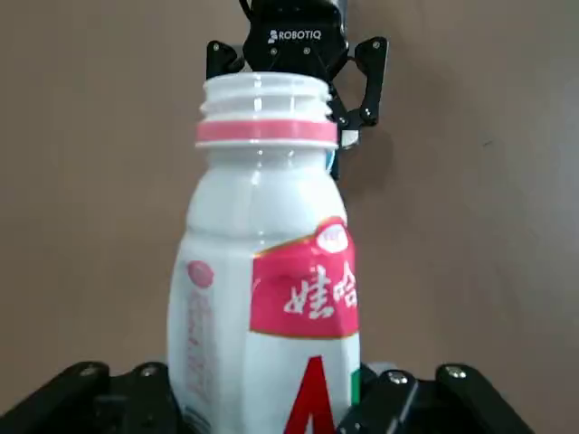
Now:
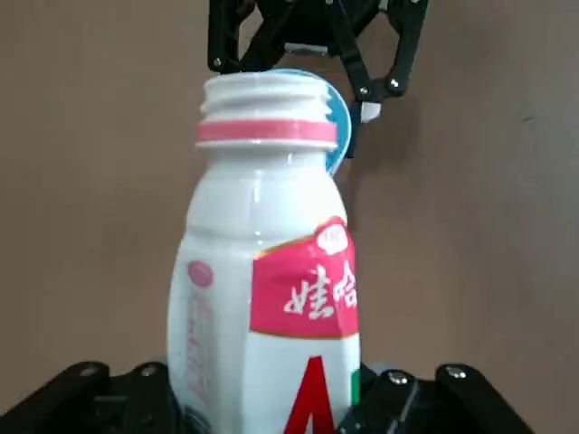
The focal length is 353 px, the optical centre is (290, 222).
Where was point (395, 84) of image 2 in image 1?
[368, 112]
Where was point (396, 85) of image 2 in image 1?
[369, 113]
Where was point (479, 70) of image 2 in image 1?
[438, 108]
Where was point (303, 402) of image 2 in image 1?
moved
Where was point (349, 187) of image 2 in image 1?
hidden
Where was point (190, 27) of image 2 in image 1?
[184, 87]
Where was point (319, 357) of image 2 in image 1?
moved
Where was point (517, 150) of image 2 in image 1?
[481, 170]
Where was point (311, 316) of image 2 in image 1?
moved
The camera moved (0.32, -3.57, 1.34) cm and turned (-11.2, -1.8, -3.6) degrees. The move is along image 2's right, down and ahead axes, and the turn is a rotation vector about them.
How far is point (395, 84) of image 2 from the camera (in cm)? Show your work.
Same point in image 1: (368, 112)
Lens distortion: small
Corrected for the turn = (368, 112) rotated by (11.2, 1.8, 3.6) degrees = (397, 35)
Shift in y = 35 - 84 = -49 px
Pixels from centre = 35 - 222 = -187 px
Depth = (focal length × move down - pixels from centre × move ahead) / shift = (353 × (-3.57) - (-187) × 1.34) / (-49) = (-1260.21 - (-250.58)) / (-49) = -1009.63 / (-49) = 20.6 cm
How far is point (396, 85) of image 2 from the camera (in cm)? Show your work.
Same point in image 1: (369, 113)
Lens distortion: small
Corrected for the turn = (369, 113) rotated by (11.2, 1.8, 3.6) degrees = (398, 36)
Shift in y = 36 - 85 = -49 px
Pixels from centre = 36 - 222 = -186 px
Depth = (focal length × move down - pixels from centre × move ahead) / shift = (353 × (-3.57) - (-186) × 1.34) / (-49) = (-1260.21 - (-249.24)) / (-49) = -1010.97 / (-49) = 20.6 cm
